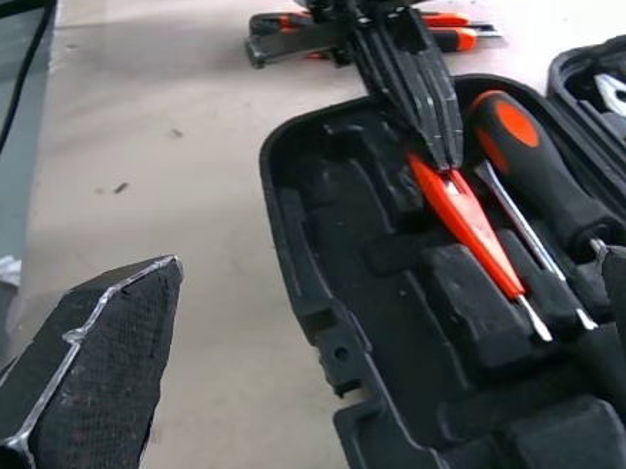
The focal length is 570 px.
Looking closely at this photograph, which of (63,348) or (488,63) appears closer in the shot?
(63,348)

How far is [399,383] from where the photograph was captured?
187mm

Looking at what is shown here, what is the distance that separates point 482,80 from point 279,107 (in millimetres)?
103

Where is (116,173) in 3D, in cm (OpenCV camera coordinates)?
(-9.6, -3.0, 27.7)

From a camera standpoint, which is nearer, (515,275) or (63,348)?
(63,348)

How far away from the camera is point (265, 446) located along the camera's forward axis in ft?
0.626

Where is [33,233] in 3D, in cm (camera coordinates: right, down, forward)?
(-12.6, -0.1, 25.8)

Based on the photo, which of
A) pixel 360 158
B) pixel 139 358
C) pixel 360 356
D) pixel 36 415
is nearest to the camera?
pixel 36 415

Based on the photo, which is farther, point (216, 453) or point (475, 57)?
point (475, 57)

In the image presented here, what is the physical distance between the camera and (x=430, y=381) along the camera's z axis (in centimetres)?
18.9

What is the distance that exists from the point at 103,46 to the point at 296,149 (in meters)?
0.175

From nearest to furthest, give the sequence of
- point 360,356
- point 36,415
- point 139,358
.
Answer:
point 36,415 < point 139,358 < point 360,356

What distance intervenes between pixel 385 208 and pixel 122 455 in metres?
0.173

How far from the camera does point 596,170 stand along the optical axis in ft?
0.732

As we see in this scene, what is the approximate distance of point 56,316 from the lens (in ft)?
0.243

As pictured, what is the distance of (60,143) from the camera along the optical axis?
295mm

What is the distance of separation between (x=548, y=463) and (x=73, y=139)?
26.2cm

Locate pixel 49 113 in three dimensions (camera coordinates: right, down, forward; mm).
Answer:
(-145, -67, 312)

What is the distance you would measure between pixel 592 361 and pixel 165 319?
151 mm

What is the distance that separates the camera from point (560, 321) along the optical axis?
0.192 meters

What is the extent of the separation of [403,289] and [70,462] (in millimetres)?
158

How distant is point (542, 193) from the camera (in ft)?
0.720

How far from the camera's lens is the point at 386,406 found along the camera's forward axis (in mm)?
177
